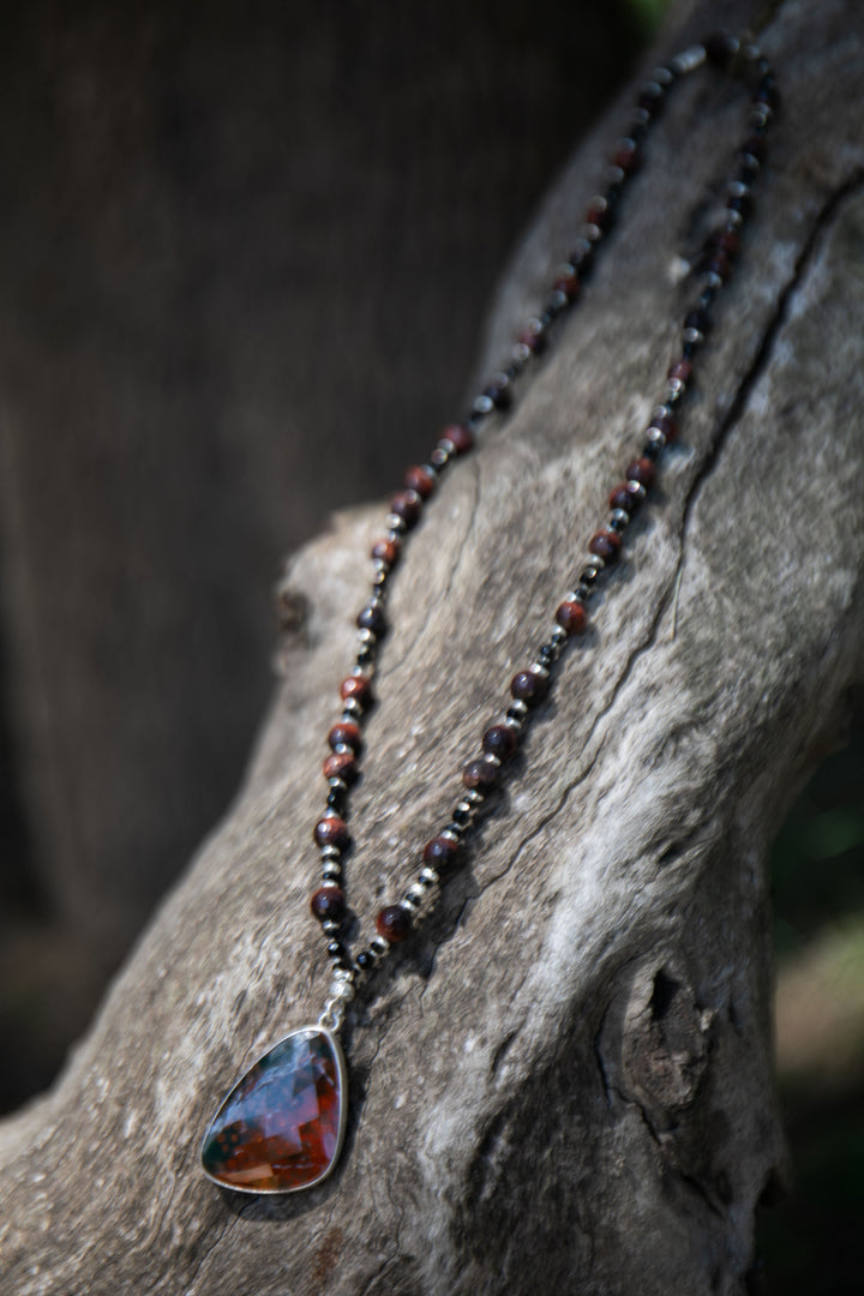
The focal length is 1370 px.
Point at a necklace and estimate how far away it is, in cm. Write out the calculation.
Location: (311, 1060)
Opposite edges: (241, 1185), (738, 42)
Apparent size = √((738 − 241)² + (1185 − 42)²) = 1246 px
True size ≈ 26.1 cm
Distance from the camera = focal length × true size / apparent size = 1370 × 26.1 / 1246 = 28.7 cm
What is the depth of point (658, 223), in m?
0.334
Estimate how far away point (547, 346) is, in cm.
34.0
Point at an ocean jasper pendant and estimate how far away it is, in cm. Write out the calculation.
Location: (281, 1117)
Opposite edges: (234, 1187), (336, 1036)
Apparent size = √((336 − 234)² + (1187 − 1036)²) = 182 px
True size ≈ 3.6 cm
Distance from the camera = focal length × true size / apparent size = 1370 × 3.6 / 182 = 27.1 cm
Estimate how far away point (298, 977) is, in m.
0.277
